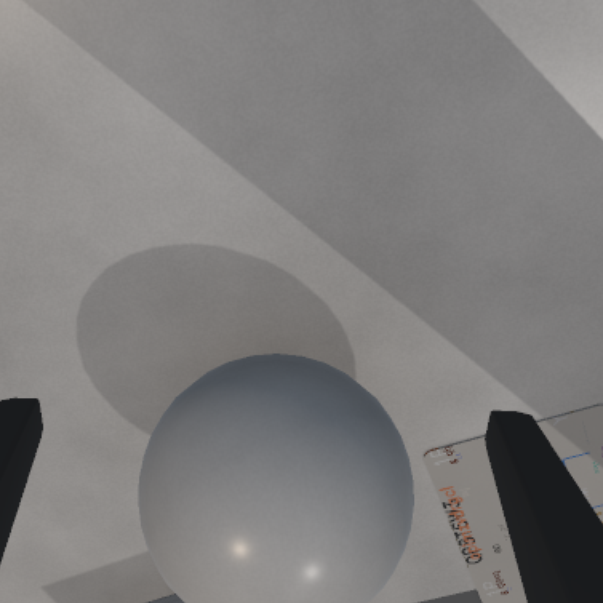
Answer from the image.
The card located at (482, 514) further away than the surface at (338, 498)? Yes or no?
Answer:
Yes
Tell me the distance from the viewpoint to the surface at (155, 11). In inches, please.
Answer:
Around 6.7 in
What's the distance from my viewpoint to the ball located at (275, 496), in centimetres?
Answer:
Around 16.8 cm
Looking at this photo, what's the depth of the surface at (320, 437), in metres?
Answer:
Around 0.175 m
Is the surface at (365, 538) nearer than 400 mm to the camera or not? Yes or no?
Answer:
Yes
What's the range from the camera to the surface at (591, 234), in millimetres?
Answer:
Around 201 mm
